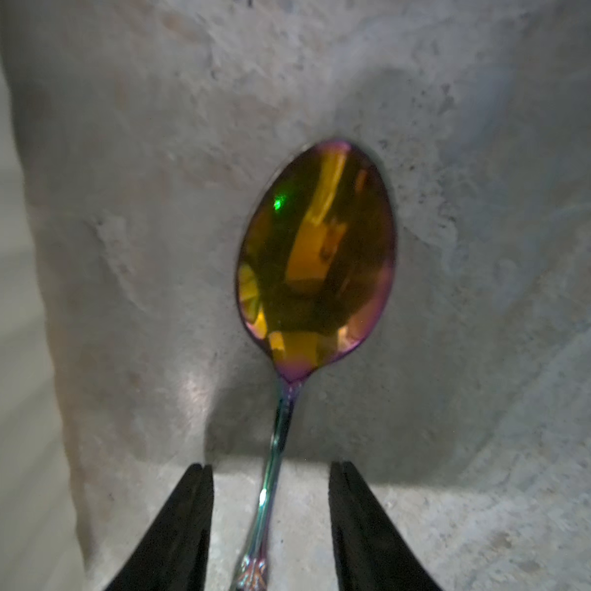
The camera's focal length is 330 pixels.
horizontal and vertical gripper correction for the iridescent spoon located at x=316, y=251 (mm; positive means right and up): (+12, +62)
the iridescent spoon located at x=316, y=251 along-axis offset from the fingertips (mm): 10
